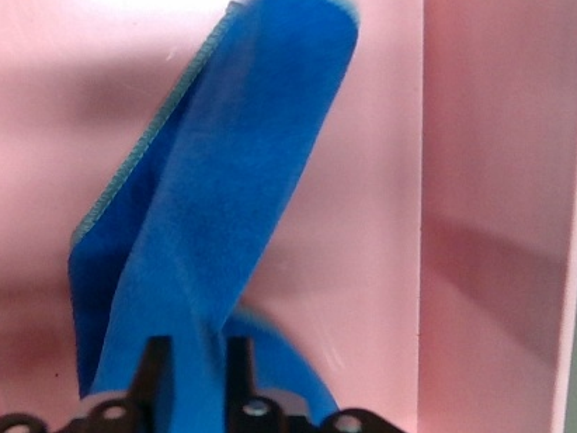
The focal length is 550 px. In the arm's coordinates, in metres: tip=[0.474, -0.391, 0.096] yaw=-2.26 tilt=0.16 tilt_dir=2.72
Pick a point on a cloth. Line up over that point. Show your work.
Cloth: at (233, 207)
Spot straight below the gripper: (200, 329)
Gap right in the image ≈ 0.012 m
Gap up in the image ≈ 0.037 m
Image right, in the arm's axes = (cos(yaw), sin(yaw)) = (cos(-2.26), sin(-2.26)) = (-0.636, -0.772)
Image up, in the arm's axes = (-sin(yaw), cos(yaw)) = (0.772, -0.636)
Move = gap right × image right + gap up × image up = 0.012 × (-0.636, -0.772) + 0.037 × (0.772, -0.636) = (0.021, -0.033) m
New position = tip + move = (0.474, -0.391) + (0.021, -0.033) = (0.495, -0.424) m
Length of the move = √(0.021² + (-0.033)²) = 0.039 m
Lined up before the move (within 0.02 m)? 0.039 ≥ 0.02, so no
